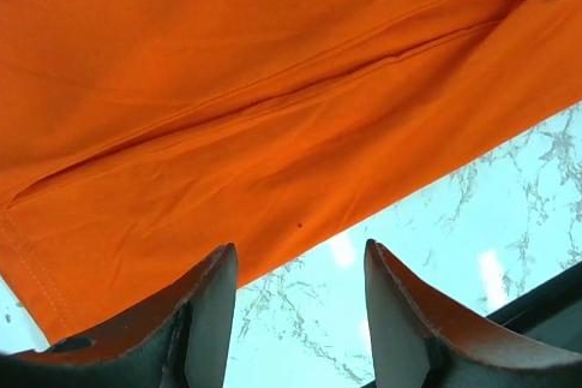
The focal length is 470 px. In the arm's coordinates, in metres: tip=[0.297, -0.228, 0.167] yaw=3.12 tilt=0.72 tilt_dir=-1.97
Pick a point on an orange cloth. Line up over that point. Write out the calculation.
Orange cloth: pixel (156, 85)
Spot straight below the gripper: (226, 175)
Error right in the image ~ -0.037 m
Error up in the image ~ 0.054 m
Image right, in the arm's axes = (cos(yaw), sin(yaw)) = (cos(3.12), sin(3.12)) = (-1.000, 0.022)
Image up, in the arm's axes = (-sin(yaw), cos(yaw)) = (-0.022, -1.000)
Move = error right * image right + error up * image up = -0.037 * (-1.000, 0.022) + 0.054 * (-0.022, -1.000) = (0.036, -0.055) m
Goal = tip + move = (0.297, -0.228) + (0.036, -0.055) = (0.333, -0.283) m
Distance to move = sqrt(0.036**2 + (-0.055)**2) = 0.066 m
Already lined up (within 0.02 m)? 0.066 >= 0.02, so no
